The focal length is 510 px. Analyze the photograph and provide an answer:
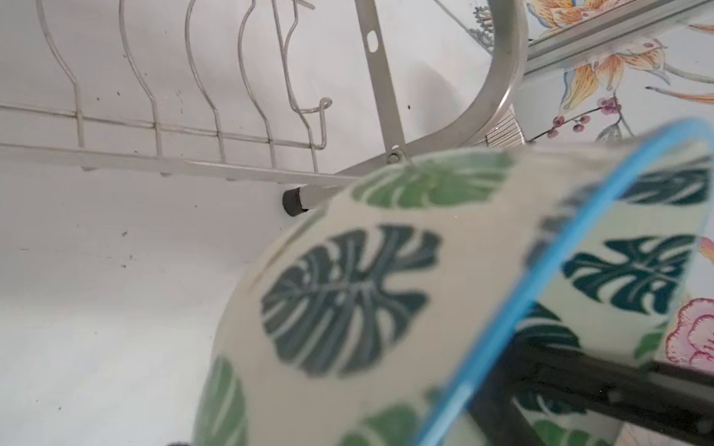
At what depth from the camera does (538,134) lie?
2.752ft

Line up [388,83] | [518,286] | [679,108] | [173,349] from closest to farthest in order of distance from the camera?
[518,286] → [173,349] → [388,83] → [679,108]

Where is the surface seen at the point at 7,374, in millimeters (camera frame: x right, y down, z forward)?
(-129, 53, 171)

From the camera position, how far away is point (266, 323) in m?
0.075

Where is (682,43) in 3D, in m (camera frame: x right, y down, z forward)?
(0.401, -0.219, 0.760)

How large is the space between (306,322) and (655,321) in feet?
0.327

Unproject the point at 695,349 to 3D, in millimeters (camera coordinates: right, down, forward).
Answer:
(370, 130, 705)

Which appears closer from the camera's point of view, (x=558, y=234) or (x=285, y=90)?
(x=558, y=234)

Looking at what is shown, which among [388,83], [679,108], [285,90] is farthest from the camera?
[679,108]

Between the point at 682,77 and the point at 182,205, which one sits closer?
the point at 182,205

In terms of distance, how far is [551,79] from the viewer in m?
0.839

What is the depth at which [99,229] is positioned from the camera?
0.213 m

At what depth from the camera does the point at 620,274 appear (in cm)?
13.4

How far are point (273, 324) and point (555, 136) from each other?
0.815 m

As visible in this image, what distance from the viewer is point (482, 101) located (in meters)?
0.261

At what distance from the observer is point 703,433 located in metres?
0.128

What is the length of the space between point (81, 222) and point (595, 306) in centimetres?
18.7

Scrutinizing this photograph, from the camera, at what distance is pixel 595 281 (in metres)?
0.137

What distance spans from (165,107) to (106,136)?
0.042 meters

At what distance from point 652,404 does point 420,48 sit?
1.574 ft

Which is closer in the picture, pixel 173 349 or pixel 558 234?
pixel 558 234

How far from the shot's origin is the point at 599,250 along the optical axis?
0.133 meters

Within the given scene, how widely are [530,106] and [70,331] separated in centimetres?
78.1
